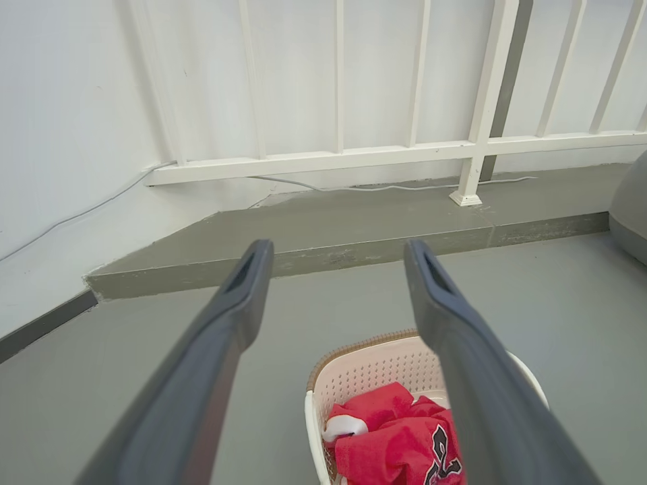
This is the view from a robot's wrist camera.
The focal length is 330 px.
Which sits closer to the camera, pixel (411, 358) or pixel (645, 302), in this frame? -> pixel (411, 358)
Between pixel (301, 438) and pixel (71, 349), how far is it? Answer in cm. Just the number. -> 50.5
Depth of pixel (593, 426) from the viewer? Answer in cm. Just the number. -> 51.5
Relative to pixel (301, 438), how far back does pixel (98, 265) sit? Answer in cm. Just the number. -> 22.2
Report the depth value at pixel (71, 349). Answer in cm. Just the number. -> 66.3
